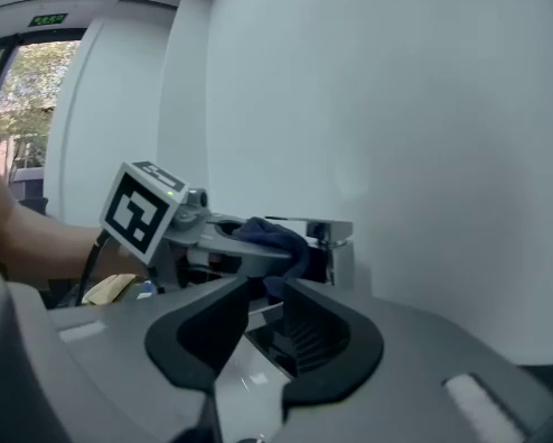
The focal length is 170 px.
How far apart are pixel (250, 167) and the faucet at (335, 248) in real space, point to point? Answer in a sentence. They're about 31 cm apart.
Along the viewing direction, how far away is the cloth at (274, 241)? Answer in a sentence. Its depth is about 17 cm.
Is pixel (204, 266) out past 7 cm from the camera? Yes.
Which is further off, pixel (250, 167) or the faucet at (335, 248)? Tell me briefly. Farther: pixel (250, 167)
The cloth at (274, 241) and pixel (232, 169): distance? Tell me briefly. Looks like 37 cm.
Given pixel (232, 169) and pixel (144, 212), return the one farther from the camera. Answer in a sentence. The farther one is pixel (232, 169).
